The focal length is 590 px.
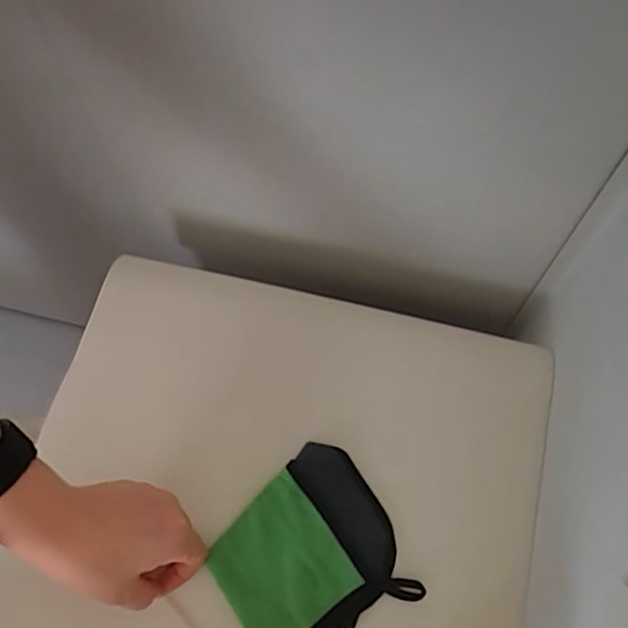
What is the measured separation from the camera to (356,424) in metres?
0.516

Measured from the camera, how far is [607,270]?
48.8 centimetres

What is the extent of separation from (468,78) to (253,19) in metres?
0.117

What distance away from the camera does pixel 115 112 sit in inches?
19.28

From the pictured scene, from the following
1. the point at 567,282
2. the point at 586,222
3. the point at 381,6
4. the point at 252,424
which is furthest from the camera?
the point at 252,424

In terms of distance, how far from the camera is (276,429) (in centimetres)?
55.1

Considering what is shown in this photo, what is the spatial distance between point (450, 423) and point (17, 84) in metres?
0.459

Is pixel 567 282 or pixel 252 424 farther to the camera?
pixel 252 424

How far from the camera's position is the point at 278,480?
439mm

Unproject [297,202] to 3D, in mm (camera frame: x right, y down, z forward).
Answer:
(-15, -96, 523)

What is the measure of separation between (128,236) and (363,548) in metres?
0.434

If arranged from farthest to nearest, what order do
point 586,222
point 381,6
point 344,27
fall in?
1. point 586,222
2. point 344,27
3. point 381,6

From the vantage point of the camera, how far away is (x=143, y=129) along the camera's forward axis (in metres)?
0.498

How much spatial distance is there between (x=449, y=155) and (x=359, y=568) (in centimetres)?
29.5

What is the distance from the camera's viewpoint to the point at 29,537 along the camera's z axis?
1.086ft

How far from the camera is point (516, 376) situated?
1.641 ft

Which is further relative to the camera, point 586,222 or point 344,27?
point 586,222

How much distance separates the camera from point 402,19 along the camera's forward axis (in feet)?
0.866

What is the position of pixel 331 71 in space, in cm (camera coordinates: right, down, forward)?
(1.0, -13.3, 33.7)

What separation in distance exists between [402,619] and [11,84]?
0.521 metres

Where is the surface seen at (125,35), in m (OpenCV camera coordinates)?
(-0.123, -0.181, 0.397)

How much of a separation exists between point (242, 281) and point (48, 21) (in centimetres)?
24.5

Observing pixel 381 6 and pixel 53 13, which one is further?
pixel 53 13
